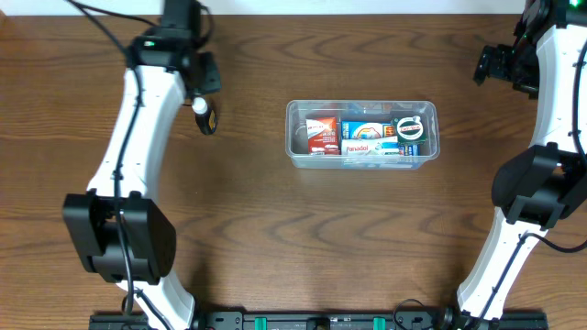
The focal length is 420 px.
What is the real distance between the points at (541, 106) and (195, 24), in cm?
50.2
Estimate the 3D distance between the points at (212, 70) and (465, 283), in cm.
56.1
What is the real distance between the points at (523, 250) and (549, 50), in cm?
28.1
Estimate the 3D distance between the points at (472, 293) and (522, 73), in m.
0.377
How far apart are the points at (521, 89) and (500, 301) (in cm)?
36.9
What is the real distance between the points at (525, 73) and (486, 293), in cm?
37.0
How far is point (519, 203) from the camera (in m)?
0.564
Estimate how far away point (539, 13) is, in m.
0.581
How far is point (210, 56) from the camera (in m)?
0.724
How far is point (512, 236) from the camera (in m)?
0.594
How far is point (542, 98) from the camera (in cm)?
56.6
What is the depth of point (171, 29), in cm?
59.7
